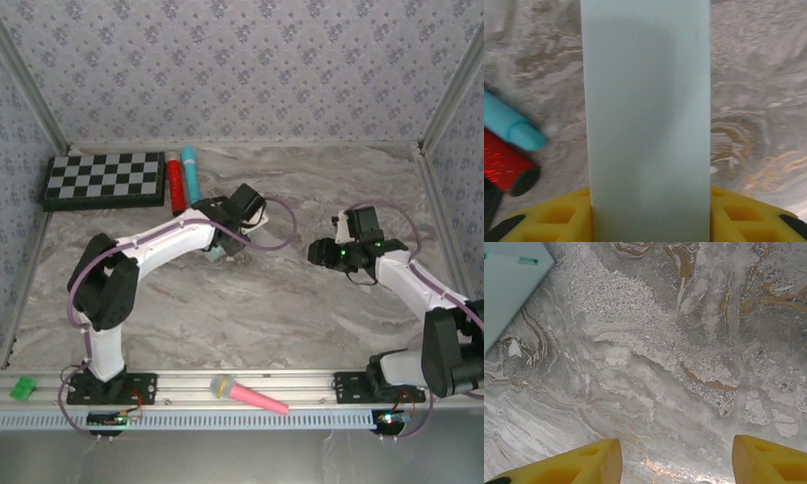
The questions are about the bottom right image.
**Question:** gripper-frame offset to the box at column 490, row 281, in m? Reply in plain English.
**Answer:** Head 0.132 m left, 0.041 m up and 0.116 m forward.

